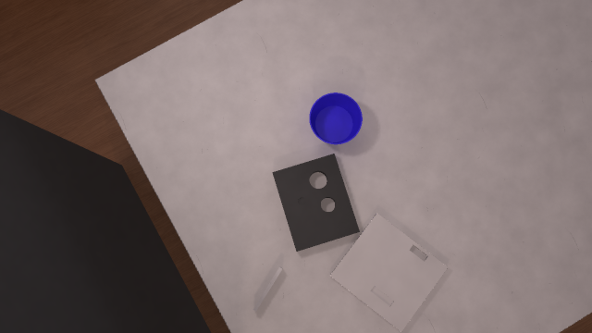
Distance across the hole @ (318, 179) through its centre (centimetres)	4.1
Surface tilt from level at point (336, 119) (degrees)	0
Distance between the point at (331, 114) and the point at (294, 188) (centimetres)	20.0
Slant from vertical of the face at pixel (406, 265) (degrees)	90
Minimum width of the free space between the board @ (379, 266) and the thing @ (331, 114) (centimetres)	17.5
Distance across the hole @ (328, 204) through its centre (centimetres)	3.4
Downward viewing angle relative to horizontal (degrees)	81
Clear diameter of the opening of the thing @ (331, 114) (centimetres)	11.5
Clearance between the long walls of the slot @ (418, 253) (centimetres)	1.5
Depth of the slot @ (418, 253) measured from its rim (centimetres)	1.0
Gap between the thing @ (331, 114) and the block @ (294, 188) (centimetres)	2.1
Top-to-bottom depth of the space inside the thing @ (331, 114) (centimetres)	5.5
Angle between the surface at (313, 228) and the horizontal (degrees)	0
